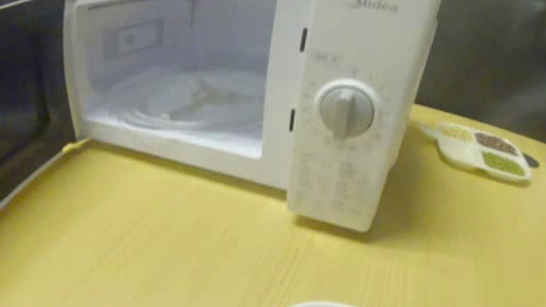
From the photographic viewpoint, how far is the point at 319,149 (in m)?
0.260

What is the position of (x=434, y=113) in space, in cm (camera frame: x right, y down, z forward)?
(30.9, -9.9, 60.9)

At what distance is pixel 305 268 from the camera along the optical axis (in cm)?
25.3

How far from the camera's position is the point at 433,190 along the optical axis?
0.366 meters

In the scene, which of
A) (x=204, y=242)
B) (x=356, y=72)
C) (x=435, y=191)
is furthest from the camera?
(x=435, y=191)

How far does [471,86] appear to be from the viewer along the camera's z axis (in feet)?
1.888

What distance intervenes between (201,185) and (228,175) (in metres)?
0.035

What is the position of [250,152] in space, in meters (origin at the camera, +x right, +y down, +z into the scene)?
(-0.023, -0.001, 0.336)

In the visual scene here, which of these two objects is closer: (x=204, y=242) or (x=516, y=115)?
(x=204, y=242)

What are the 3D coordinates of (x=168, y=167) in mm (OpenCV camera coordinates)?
(-123, 14, 386)

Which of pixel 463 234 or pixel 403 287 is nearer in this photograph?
pixel 403 287

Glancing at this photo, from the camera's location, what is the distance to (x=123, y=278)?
23.5 centimetres

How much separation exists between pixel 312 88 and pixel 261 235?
14.7cm

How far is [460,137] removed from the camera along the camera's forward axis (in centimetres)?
48.9

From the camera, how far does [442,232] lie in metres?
0.296

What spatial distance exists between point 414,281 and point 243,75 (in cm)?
42.5

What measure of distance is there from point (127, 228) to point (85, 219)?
0.178ft

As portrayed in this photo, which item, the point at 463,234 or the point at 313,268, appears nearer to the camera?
the point at 313,268

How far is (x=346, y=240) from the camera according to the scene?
0.283 metres

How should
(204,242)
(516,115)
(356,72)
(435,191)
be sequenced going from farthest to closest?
1. (516,115)
2. (435,191)
3. (204,242)
4. (356,72)

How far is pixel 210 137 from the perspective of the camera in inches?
14.24

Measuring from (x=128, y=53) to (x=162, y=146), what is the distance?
19.5 cm

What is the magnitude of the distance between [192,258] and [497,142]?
0.515 m
